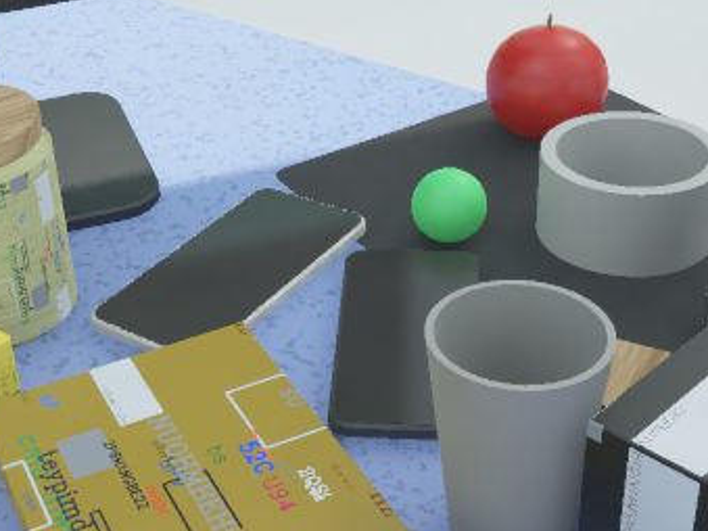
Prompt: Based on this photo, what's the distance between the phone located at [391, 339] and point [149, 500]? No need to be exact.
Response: My estimate is 16 cm.

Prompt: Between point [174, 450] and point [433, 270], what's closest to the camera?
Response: Point [174, 450] is closest.

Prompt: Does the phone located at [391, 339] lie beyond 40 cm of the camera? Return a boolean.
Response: True

